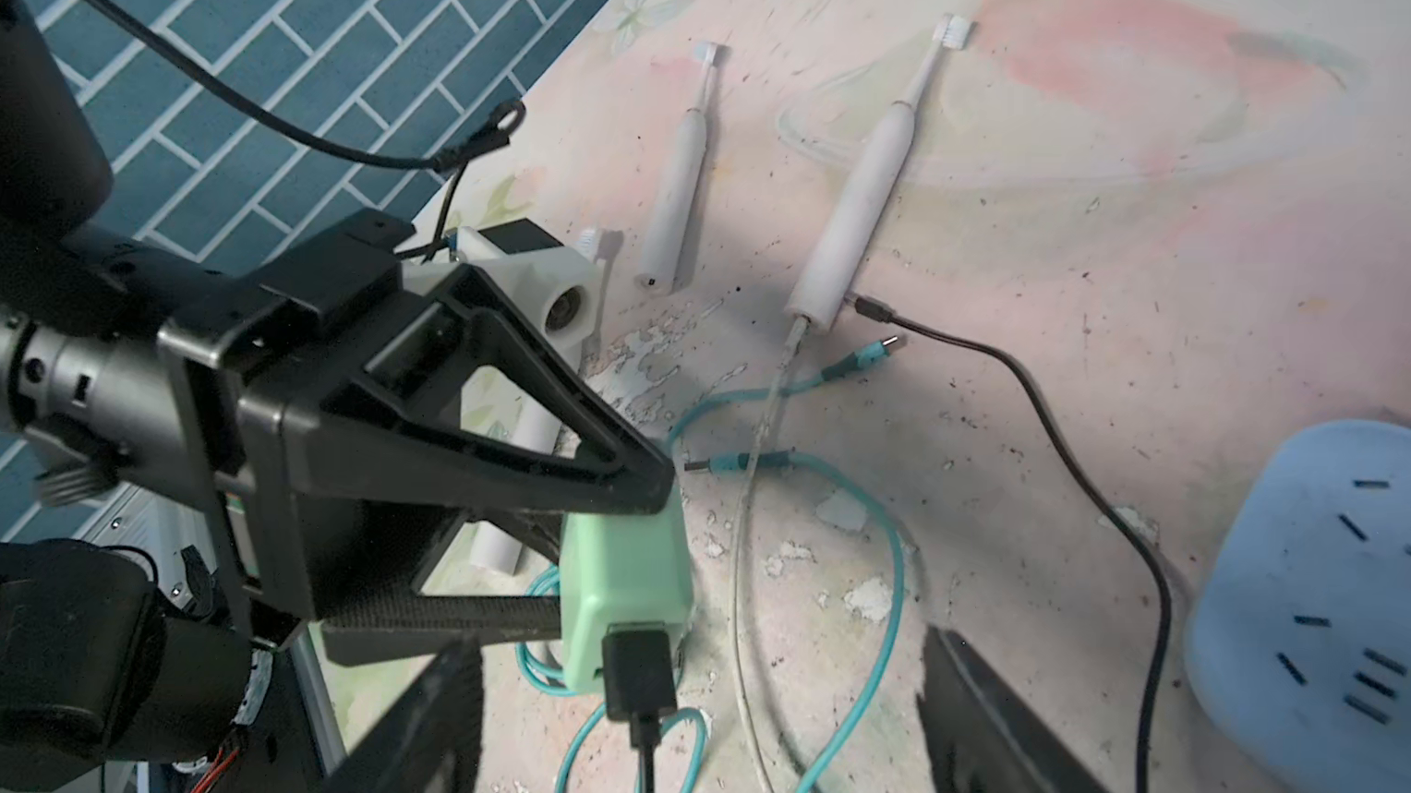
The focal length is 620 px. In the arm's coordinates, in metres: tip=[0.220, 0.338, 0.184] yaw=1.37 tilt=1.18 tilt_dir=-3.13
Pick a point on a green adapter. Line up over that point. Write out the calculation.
Green adapter: pixel (629, 586)
Going straight down, the gripper lands at: (915, 758)
Gap right in the picture ≈ -0.030 m
Gap up in the picture ≈ 0.021 m
Picture right, in the arm's axes = (cos(yaw), sin(yaw)) = (cos(1.37), sin(1.37)) = (0.199, 0.980)
Picture up, in the arm's axes = (-sin(yaw), cos(yaw)) = (-0.980, 0.199)
Move = gap right × picture right + gap up × picture up = -0.030 × (0.199, 0.980) + 0.021 × (-0.980, 0.199) = (-0.027, -0.025) m
Target = tip + move = (0.220, 0.338) + (-0.027, -0.025) = (0.193, 0.313) m
Length of the move = √((-0.027)² + (-0.025)²) = 0.037 m
Lined up before the move (within 0.02 m)? 0.037 ≥ 0.02, so no
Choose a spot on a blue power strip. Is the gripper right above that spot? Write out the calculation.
Blue power strip: pixel (1363, 594)
Going straight down, the gripper lands at: (915, 758)
Gap right in the picture ≈ 0.132 m
Gap up in the picture ≈ 0.030 m
Picture right, in the arm's axes = (cos(yaw), sin(yaw)) = (cos(1.37), sin(1.37)) = (0.199, 0.980)
Picture up, in the arm's axes = (-sin(yaw), cos(yaw)) = (-0.980, 0.199)
Move = gap right × picture right + gap up × picture up = 0.132 × (0.199, 0.980) + 0.030 × (-0.980, 0.199) = (-0.003, 0.135) m
Target = tip + move = (0.220, 0.338) + (-0.003, 0.135) = (0.217, 0.473) m
Length of the move = √((-0.003)² + 0.135²) = 0.135 m
Lined up (within 0.02 m)? 0.135 ≥ 0.02, so no
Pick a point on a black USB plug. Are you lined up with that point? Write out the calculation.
Black USB plug: pixel (640, 667)
Going straight down, the gripper lands at: (915, 758)
Gap right in the picture ≈ -0.030 m
Gap up in the picture ≈ 0.007 m
Picture right, in the arm's axes = (cos(yaw), sin(yaw)) = (cos(1.37), sin(1.37)) = (0.199, 0.980)
Picture up, in the arm's axes = (-sin(yaw), cos(yaw)) = (-0.980, 0.199)
Move = gap right × picture right + gap up × picture up = -0.030 × (0.199, 0.980) + 0.007 × (-0.980, 0.199) = (-0.013, -0.028) m
Target = tip + move = (0.220, 0.338) + (-0.013, -0.028) = (0.207, 0.310) m
Length of the move = √((-0.013)² + (-0.028)²) = 0.031 m
Lined up (within 0.02 m)? 0.031 ≥ 0.02, so no
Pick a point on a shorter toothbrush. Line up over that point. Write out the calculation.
Shorter toothbrush: pixel (680, 182)
Going straight down, the gripper lands at: (915, 758)
Gap right in the picture ≈ -0.084 m
Gap up in the picture ≈ 0.299 m
Picture right, in the arm's axes = (cos(yaw), sin(yaw)) = (cos(1.37), sin(1.37)) = (0.199, 0.980)
Picture up, in the arm's axes = (-sin(yaw), cos(yaw)) = (-0.980, 0.199)
Move = gap right × picture right + gap up × picture up = -0.084 × (0.199, 0.980) + 0.299 × (-0.980, 0.199) = (-0.310, -0.023) m
Target = tip + move = (0.220, 0.338) + (-0.310, -0.023) = (-0.090, 0.315) m
Length of the move = √((-0.310)² + (-0.023)²) = 0.311 m
Lined up before the move (within 0.02 m)? 0.311 ≥ 0.02, so no
